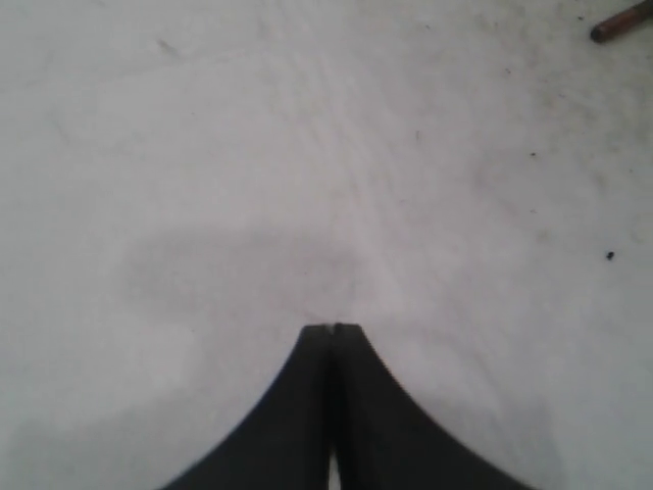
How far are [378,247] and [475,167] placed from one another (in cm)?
6.0

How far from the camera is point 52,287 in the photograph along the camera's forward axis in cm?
17.4

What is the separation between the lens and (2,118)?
205 millimetres

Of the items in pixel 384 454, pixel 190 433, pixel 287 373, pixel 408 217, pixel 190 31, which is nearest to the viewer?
pixel 384 454

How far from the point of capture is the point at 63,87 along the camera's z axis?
215mm

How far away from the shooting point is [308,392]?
3.38 inches

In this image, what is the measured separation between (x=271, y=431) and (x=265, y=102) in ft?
0.563

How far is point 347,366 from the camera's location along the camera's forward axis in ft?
0.311

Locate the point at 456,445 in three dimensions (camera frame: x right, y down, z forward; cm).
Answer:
(1.8, 3.1, 7.1)

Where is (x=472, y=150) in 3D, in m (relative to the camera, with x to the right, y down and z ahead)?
(0.064, -0.032, 0.222)

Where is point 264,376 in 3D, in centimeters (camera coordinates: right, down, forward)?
(-2.1, 5.1, 16.8)

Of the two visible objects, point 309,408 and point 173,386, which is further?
point 173,386

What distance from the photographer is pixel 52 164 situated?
197 millimetres

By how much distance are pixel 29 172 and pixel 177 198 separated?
5.7cm

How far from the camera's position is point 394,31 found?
25.3 centimetres

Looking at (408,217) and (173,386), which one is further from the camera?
(408,217)

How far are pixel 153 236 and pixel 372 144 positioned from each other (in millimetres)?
98

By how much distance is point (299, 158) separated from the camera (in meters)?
0.211

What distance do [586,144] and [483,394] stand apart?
0.128 meters

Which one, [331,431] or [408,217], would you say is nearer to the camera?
[331,431]

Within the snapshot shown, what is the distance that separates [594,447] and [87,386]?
16.6 cm

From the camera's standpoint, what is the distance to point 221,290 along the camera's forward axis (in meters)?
0.180

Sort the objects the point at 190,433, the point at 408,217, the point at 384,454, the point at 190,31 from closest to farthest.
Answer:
the point at 384,454
the point at 190,433
the point at 408,217
the point at 190,31
